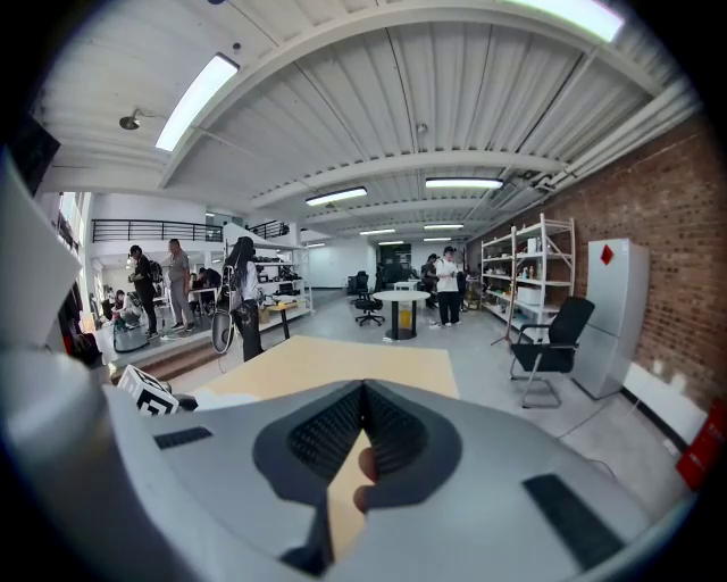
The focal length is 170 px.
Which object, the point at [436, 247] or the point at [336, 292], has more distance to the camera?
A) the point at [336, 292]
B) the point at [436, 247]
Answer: A) the point at [336, 292]
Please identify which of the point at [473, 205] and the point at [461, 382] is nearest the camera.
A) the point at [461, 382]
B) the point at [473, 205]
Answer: A) the point at [461, 382]
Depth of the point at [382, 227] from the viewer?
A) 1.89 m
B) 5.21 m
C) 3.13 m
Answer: B) 5.21 m
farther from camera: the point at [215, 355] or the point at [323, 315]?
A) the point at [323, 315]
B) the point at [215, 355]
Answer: A) the point at [323, 315]
